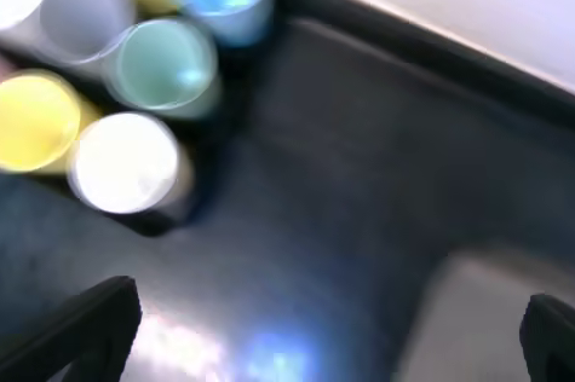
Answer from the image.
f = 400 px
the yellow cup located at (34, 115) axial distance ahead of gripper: 9.3 in
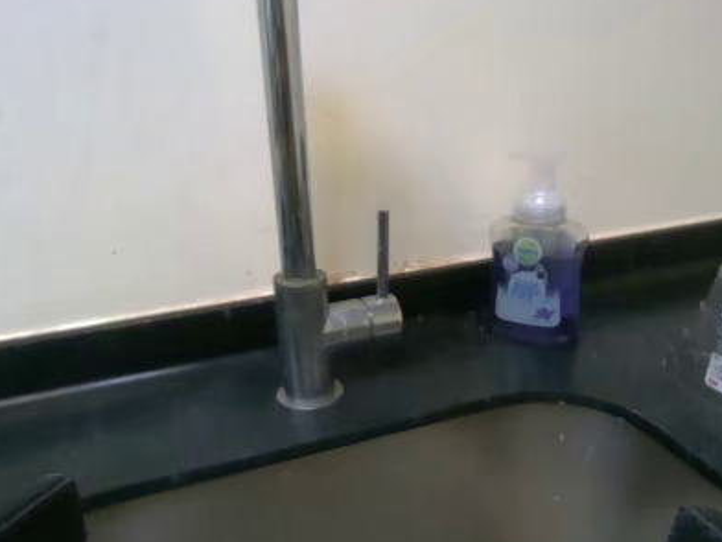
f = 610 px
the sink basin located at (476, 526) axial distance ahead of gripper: 10.0 in
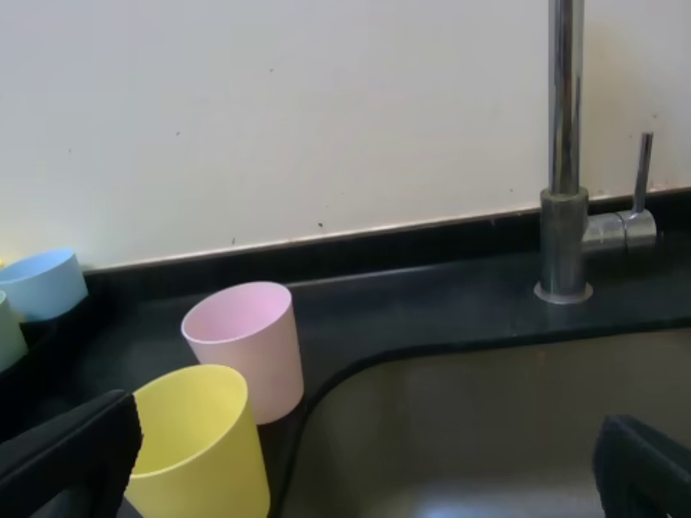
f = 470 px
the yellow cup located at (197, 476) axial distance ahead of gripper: 2.7 in
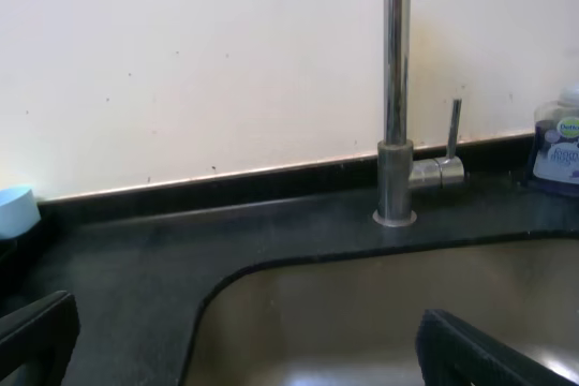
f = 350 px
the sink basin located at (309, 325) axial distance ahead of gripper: 8.4 in
